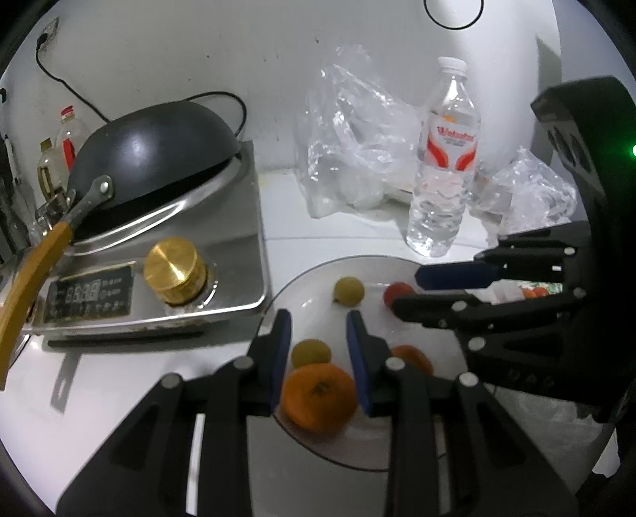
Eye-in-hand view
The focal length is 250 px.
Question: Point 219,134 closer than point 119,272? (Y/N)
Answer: N

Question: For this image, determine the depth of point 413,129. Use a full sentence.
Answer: Seen from the camera, point 413,129 lies at a depth of 22.5 cm.

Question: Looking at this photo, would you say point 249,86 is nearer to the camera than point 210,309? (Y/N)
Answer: N

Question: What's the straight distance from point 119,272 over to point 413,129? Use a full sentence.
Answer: The distance separating point 119,272 and point 413,129 is roughly 31.3 cm.

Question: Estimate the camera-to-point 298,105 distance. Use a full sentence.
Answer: The depth of point 298,105 is 44.8 cm.

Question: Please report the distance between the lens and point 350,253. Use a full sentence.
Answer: Point 350,253 has a depth from the camera of 28.0 cm.

